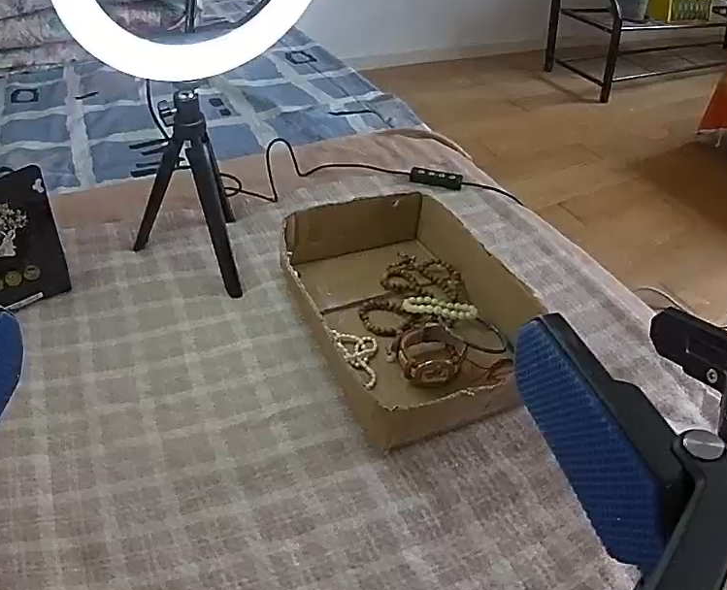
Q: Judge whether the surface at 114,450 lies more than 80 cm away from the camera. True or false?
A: false
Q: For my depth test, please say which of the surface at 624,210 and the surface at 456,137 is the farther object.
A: the surface at 456,137
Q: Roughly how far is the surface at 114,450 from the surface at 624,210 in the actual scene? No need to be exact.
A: 129 cm
